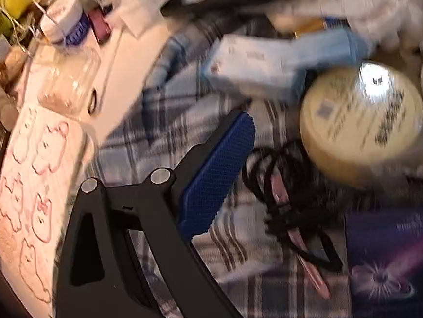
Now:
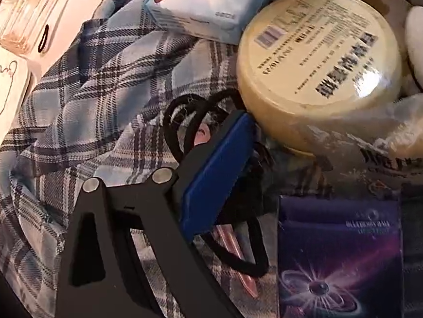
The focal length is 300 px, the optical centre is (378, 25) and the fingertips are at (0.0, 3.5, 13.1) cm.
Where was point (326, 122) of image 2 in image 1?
[381, 163]
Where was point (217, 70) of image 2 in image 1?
[276, 126]
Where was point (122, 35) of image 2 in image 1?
[181, 98]
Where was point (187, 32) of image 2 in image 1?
[242, 93]
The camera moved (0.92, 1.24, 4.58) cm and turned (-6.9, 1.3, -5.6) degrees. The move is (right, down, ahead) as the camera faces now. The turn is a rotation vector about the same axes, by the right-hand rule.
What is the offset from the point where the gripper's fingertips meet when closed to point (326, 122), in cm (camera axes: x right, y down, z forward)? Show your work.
Match in image 1: (381, 163)
Lens distortion: large, but it mostly cancels out here
Corrected for the turn = (381, 163) rotated by (6.9, -1.3, 5.6) degrees = (363, 121)
Shift in x = 363 - 326 = 37 px
Pixels from centre = 363 - 378 = -15 px
Depth = (focal length * move right - pixels from centre * move ahead) / shift = (300 * 0.92 - (-15) * 4.58) / 37 = (276 - (-68.7)) / 37 = 344.7 / 37 = 9.3 cm
Right of the camera: about -1.7 cm
Down from the camera: about 3.2 cm
Offset = (right, down, depth) - fingertips = (-1.7, 3.2, 9.3) - (0.0, 3.5, 13.1) = (-1.7, -0.3, -3.8) cm
If I closed now, would that point be between the fingertips? maybe
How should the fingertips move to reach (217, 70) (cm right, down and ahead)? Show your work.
Match in image 1: (276, 126)
Lens distortion: too large to triangulate
Depth: about 14.3 cm
Right of the camera: about -8.7 cm
Down from the camera: about 2.4 cm
Offset = (right, down, depth) - fingertips = (-8.7, 2.4, 14.3) - (0.0, 3.5, 13.1) = (-8.7, -1.1, 1.2) cm
If I closed now, would that point be between the fingertips? no
